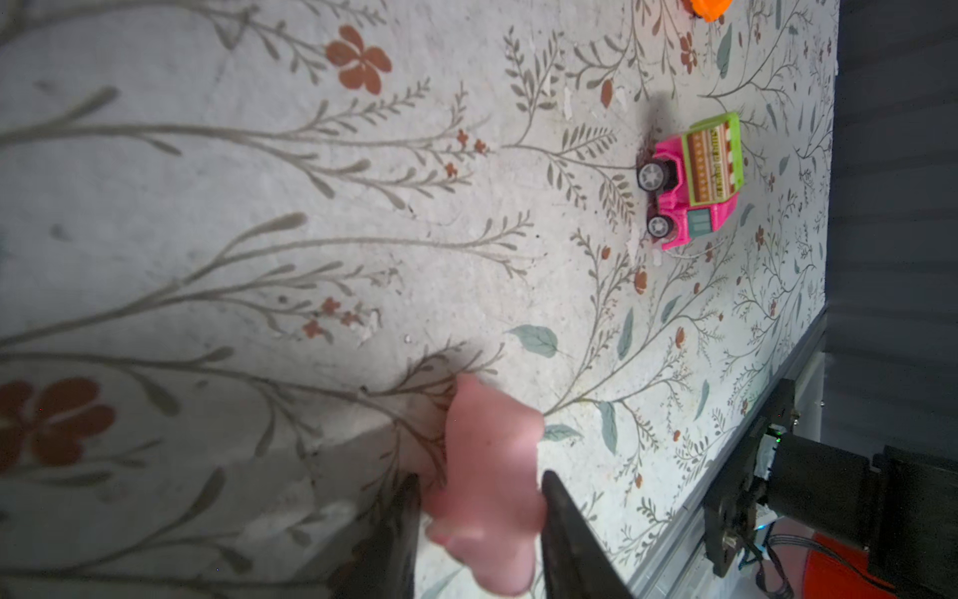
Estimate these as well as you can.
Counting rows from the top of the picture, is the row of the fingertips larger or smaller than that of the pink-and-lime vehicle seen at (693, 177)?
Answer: larger
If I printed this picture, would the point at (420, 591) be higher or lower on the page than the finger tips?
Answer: lower
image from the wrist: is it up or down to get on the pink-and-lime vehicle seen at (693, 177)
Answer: up
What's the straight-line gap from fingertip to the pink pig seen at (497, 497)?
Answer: 17 mm
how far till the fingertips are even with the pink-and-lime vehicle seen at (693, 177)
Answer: 86 mm
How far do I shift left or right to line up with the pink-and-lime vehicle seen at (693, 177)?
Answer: right 92 mm
